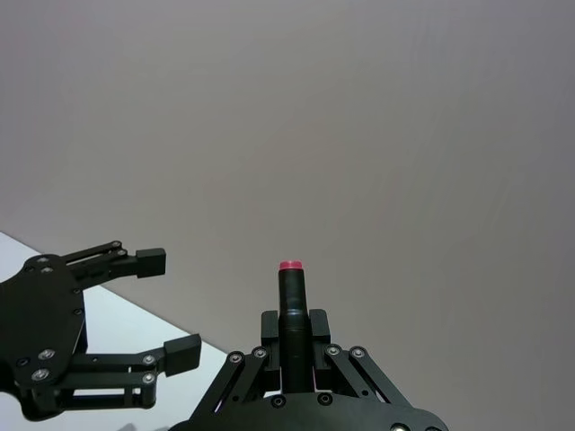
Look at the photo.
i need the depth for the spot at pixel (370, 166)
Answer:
roughly 32.2 cm
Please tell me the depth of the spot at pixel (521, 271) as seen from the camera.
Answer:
roughly 27.9 cm
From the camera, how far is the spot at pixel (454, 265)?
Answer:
roughly 30.2 cm
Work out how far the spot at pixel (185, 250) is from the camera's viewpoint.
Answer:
roughly 45.0 cm
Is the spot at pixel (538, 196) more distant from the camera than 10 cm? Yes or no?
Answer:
yes
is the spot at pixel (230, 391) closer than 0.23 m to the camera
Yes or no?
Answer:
yes
